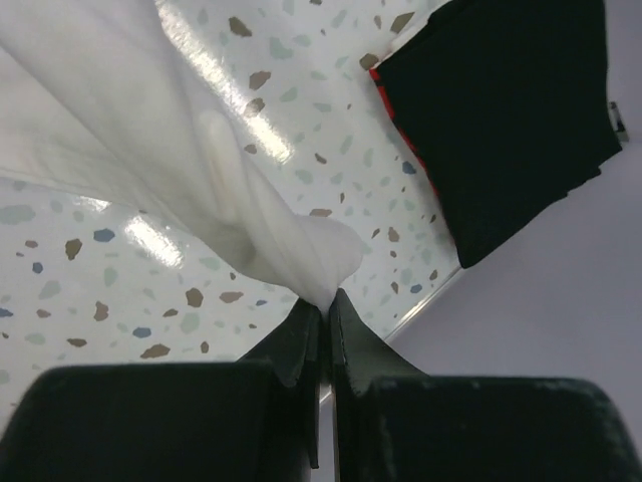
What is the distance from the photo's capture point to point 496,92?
0.361 metres

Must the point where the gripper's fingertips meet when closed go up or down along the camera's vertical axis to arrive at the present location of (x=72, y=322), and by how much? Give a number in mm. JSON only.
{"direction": "down", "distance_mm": 48}

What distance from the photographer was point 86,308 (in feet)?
1.127

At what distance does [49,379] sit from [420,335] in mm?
489

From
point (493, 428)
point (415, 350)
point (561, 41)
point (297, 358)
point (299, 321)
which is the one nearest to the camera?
point (493, 428)

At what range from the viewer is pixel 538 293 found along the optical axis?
0.448m

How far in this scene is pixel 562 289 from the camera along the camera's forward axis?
435mm

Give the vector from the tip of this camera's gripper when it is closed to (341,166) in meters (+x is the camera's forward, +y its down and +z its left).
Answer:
(0.230, -0.096, -0.013)

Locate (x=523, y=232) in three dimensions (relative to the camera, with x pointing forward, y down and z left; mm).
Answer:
(517, -20, -255)

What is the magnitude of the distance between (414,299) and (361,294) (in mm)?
75

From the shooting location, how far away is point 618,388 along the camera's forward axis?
342 millimetres

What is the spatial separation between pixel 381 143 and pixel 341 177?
0.052m

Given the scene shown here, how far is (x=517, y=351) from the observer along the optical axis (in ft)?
1.371

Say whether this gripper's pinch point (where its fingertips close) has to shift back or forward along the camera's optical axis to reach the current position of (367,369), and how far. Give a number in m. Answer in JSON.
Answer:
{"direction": "back", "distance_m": 0.074}

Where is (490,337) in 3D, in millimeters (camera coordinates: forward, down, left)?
(446, 103, -183)

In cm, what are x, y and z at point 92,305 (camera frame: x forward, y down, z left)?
(34.4, 5.1, 20.8)

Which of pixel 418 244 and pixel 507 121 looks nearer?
pixel 507 121

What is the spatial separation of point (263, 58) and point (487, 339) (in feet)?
1.216

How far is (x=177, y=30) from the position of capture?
11.54 inches

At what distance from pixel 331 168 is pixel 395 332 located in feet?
0.732

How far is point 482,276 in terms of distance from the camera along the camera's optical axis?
1.659 feet

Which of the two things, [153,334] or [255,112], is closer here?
[255,112]

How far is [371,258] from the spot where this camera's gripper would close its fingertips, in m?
0.284

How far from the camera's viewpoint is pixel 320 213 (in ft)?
1.280

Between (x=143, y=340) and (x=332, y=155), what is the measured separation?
0.824ft

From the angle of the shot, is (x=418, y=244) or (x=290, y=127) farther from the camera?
(x=418, y=244)

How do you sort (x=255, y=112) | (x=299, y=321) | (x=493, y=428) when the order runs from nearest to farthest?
1. (x=493, y=428)
2. (x=299, y=321)
3. (x=255, y=112)
